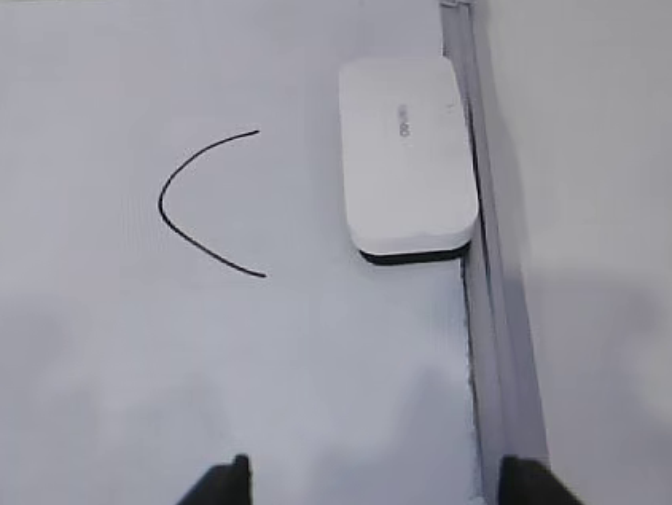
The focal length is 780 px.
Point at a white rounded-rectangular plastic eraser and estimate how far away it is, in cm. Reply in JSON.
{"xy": [408, 161], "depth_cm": 37.2}
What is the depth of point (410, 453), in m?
0.326
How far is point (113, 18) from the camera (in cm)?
49.9
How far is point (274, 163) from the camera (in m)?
0.422
